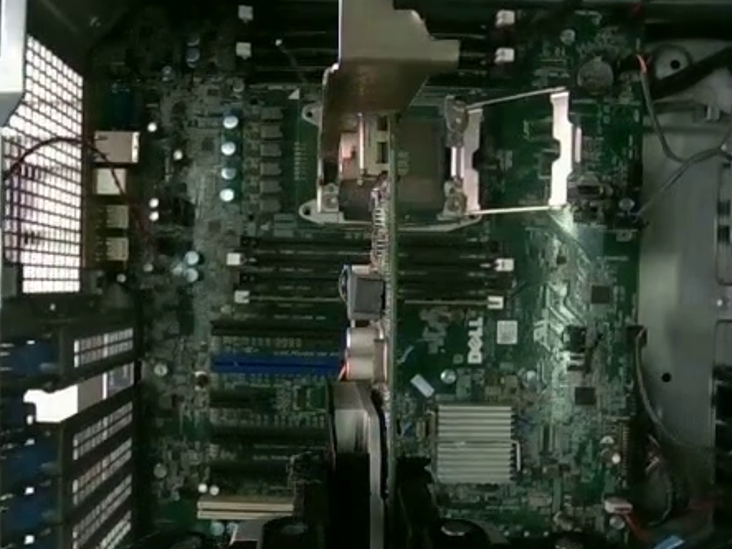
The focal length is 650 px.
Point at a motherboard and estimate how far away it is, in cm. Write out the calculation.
Location: (511, 268)
Edges: (129, 273), (635, 273)
Apparent size = 635 − 129 = 506 px
Real size ≈ 28.9 cm
Depth = focal length × real size / apparent size = 650 × 28.9 / 506 = 37.1 cm
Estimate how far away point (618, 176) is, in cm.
37.0
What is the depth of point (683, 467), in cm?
37.1
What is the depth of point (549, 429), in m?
0.371
